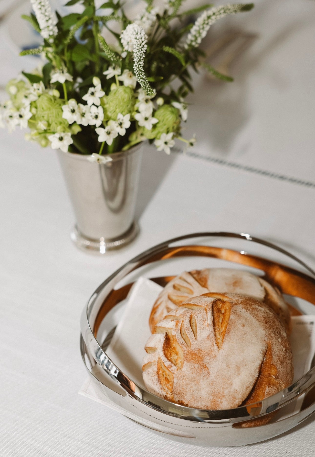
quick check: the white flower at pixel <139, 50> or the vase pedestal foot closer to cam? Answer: white flower
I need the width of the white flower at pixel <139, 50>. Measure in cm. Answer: 2.0
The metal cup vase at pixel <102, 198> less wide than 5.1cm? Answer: nope
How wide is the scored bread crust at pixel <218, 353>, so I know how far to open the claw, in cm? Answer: 12.1
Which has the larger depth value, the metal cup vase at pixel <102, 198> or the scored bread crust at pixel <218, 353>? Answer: metal cup vase
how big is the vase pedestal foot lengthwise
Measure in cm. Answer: 7.5
